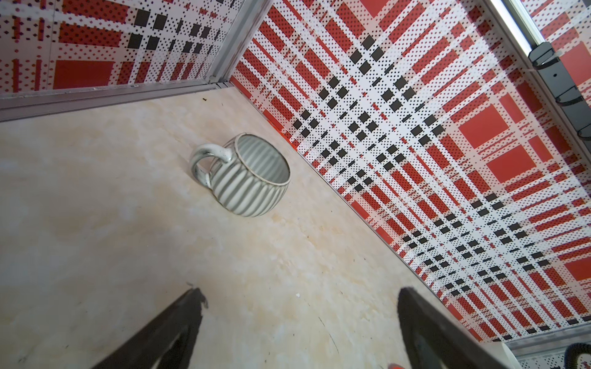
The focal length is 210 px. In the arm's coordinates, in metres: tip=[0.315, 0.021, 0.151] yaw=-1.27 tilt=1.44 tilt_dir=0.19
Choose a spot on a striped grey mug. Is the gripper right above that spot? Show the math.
Striped grey mug: at (252, 178)
Where the gripper would land: below the image
Gap right in the image: about -0.011 m
Gap up in the image: about 0.147 m
Image right, in the arm's axes = (cos(yaw), sin(yaw)) = (cos(-1.27), sin(-1.27)) = (0.296, -0.955)
Image up, in the arm's axes = (-sin(yaw), cos(yaw)) = (0.955, 0.296)
Move = gap right * image right + gap up * image up = -0.011 * (0.296, -0.955) + 0.147 * (0.955, 0.296) = (0.137, 0.054) m
Target = tip + move = (0.315, 0.021) + (0.137, 0.054) = (0.452, 0.075) m
Length of the move = sqrt(0.137^2 + 0.054^2) = 0.147 m
Lined up (within 0.02 m)? 0.147 >= 0.02, so no
